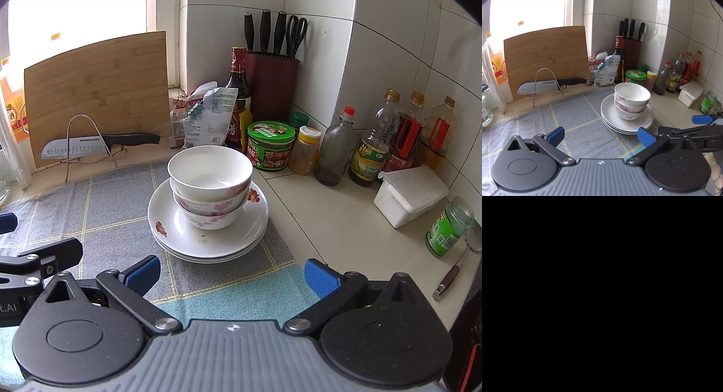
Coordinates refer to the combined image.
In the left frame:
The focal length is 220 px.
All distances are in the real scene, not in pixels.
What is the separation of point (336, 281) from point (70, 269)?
36.6 cm

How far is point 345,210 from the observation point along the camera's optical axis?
410 mm

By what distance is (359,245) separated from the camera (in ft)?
1.147

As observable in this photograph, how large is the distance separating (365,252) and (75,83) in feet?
2.186

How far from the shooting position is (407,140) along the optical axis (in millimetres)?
376

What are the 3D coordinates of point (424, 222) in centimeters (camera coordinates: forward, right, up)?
(39.8, 46.7, -3.9)

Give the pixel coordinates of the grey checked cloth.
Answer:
(90, 205)

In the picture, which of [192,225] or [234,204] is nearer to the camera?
[234,204]

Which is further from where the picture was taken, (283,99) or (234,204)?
(283,99)

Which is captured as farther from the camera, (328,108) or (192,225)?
(328,108)

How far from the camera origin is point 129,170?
0.455 metres

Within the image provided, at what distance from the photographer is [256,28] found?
1.399 ft

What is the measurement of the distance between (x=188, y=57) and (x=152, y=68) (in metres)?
0.106

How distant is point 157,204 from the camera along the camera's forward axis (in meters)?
0.337

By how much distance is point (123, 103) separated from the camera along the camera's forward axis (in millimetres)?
403

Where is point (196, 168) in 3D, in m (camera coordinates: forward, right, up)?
(0.323, -0.055, 0.056)

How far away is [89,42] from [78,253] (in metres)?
0.661

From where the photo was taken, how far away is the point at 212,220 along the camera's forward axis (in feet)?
0.955
